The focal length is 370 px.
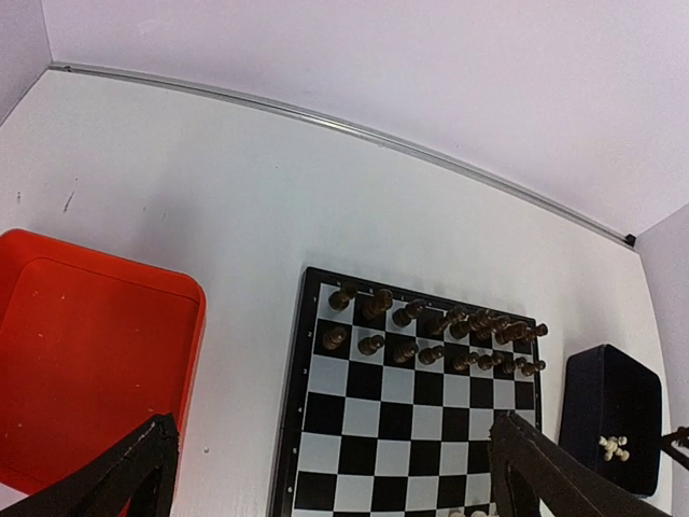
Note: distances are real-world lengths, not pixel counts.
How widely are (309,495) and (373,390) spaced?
0.103 metres

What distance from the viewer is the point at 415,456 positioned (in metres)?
0.275

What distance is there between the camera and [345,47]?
1.253 ft

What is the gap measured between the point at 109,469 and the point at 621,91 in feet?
1.942

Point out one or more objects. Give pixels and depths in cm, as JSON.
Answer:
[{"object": "orange tray", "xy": [86, 366], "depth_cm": 23.7}, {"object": "board", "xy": [415, 415], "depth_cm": 29.3}]

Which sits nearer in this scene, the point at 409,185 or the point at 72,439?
the point at 72,439

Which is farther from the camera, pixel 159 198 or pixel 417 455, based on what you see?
pixel 159 198

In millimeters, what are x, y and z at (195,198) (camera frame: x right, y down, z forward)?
(-136, -53, 338)

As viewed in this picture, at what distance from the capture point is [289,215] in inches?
14.26

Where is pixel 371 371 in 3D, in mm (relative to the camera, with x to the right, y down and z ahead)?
(32, 101, 301)

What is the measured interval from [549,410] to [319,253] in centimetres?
32.8

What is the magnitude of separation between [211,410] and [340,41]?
399 millimetres

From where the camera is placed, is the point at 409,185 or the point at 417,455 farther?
the point at 409,185

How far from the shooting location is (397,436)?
0.279 m

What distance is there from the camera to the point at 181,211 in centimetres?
32.7

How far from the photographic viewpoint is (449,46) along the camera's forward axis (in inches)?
14.30

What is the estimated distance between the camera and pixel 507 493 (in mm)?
78

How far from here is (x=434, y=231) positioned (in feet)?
1.366
